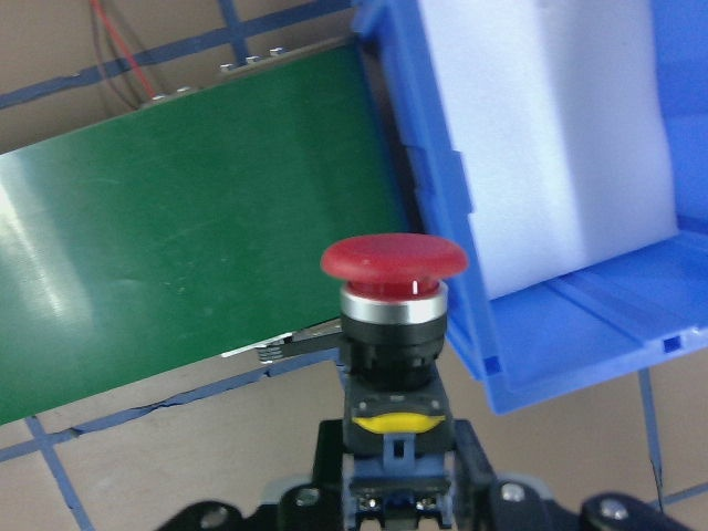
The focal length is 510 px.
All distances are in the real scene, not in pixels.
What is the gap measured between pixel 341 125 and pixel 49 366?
0.226 m

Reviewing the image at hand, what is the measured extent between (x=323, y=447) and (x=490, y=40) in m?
0.287

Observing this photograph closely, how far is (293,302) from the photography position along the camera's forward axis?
313mm

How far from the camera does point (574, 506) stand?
1.509ft

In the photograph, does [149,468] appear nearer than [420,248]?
No

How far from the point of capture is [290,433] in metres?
0.416

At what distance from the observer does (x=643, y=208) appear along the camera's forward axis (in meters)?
0.365

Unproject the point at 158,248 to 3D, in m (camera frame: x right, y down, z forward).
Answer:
(-0.115, -0.010, 0.301)

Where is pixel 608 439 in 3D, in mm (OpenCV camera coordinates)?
(220, 151, 446)

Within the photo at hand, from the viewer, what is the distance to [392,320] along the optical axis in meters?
0.135

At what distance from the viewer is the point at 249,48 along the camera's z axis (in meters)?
0.343

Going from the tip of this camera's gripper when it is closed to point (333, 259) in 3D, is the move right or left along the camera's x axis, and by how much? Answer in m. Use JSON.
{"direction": "left", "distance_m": 0.018}

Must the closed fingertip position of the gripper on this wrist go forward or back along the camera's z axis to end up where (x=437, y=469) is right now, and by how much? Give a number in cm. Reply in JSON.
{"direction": "back", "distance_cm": 2.5}

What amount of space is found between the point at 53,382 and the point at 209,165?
6.46 inches

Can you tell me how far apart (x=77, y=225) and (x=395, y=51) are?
0.201 metres

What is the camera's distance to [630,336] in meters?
0.286

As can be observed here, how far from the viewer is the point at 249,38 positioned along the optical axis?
1.120 feet

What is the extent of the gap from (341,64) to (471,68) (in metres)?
0.097

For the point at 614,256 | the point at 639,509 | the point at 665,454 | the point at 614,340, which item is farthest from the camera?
the point at 665,454

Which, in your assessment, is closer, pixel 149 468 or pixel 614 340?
pixel 614 340

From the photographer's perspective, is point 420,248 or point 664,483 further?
point 664,483

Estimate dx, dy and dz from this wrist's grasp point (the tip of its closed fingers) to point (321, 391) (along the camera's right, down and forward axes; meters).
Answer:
(-0.040, 0.042, 0.249)

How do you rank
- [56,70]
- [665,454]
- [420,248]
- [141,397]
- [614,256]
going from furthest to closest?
[665,454], [141,397], [614,256], [56,70], [420,248]

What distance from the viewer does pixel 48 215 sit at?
292 mm

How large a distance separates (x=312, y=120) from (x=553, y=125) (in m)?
0.167

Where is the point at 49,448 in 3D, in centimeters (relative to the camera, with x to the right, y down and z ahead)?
(-23.9, 14.3, 39.9)

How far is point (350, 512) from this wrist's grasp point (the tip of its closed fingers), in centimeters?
3.2
